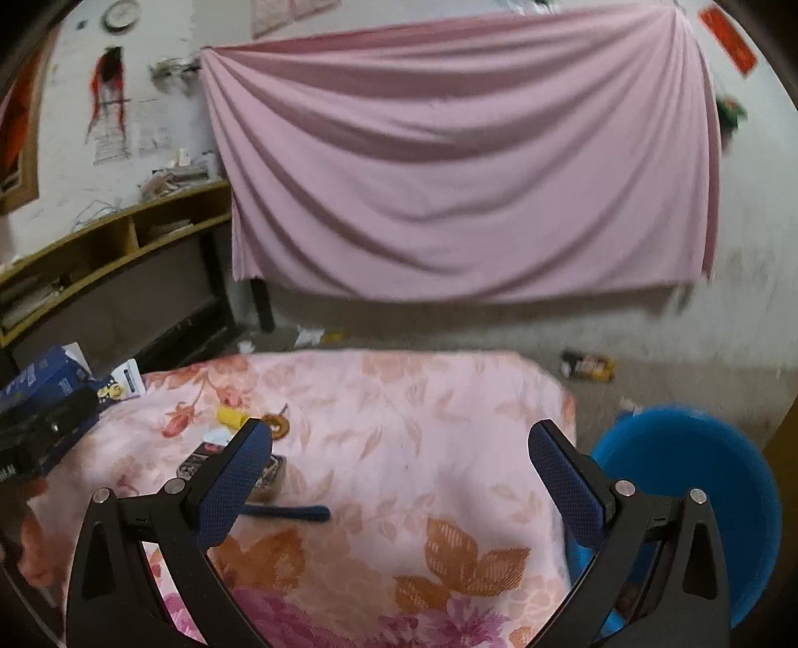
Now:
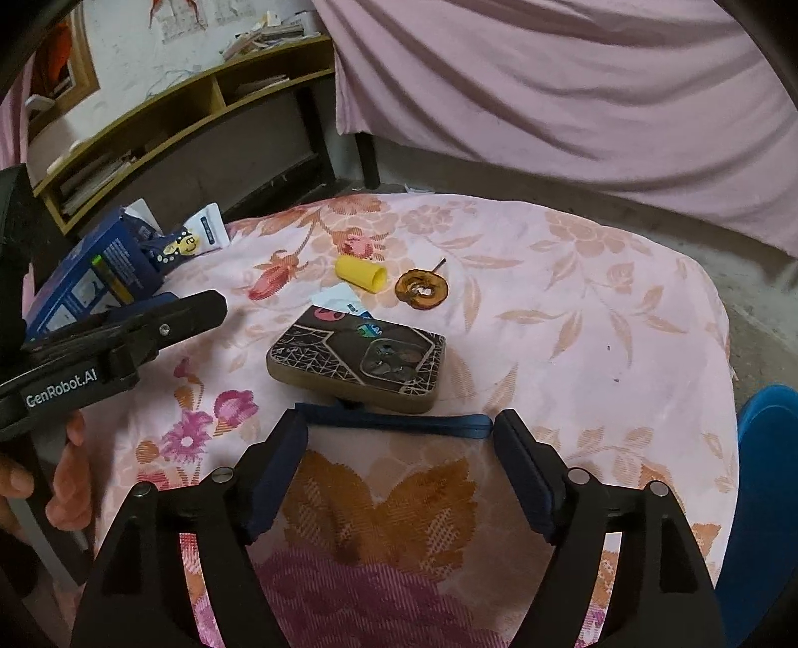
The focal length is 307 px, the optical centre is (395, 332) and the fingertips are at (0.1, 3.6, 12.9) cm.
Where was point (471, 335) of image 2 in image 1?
[305, 453]
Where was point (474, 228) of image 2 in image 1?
[309, 378]
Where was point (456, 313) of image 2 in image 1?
[295, 440]
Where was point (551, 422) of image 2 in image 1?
[357, 500]
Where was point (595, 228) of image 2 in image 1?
[400, 358]
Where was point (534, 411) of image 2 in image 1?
[344, 495]
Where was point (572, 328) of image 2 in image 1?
[375, 438]
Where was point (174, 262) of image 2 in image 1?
[106, 404]
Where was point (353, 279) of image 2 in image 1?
[230, 423]
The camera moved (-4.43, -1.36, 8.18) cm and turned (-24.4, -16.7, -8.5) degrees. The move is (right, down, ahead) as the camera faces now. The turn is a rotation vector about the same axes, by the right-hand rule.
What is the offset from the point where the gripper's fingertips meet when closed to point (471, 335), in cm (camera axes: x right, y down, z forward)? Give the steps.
Same point in image 1: (305, 453)
Lens distortion: too large to triangulate
Estimated depth ≈ 14.9 cm
Right of the camera = (x − centre x) × depth ÷ focal length = (471 − 395) × 14.9 ÷ 307 = 3.7 cm
Down from the camera = (y − centre y) × depth ÷ focal length = (335 − 332) × 14.9 ÷ 307 = 0.1 cm
From the fingertips = (right, down, depth) − fingertips = (3.7, 0.1, 14.9) − (0.1, 3.6, 12.9) = (3.6, -3.5, 2.0) cm
Would the fingertips close on that exact spot? no
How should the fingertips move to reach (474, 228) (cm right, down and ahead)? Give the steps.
Same point in image 1: (309, 378)
Lens distortion: too large to triangulate
Estimated depth ≈ 18.1 cm
Right of the camera ≈ 4.9 cm
Down from the camera ≈ -6.6 cm
From the fingertips = (right, down, depth) − fingertips = (4.9, -6.6, 18.1) − (0.1, 3.6, 12.9) = (4.8, -10.2, 5.2) cm
Would the fingertips close on that exact spot? no
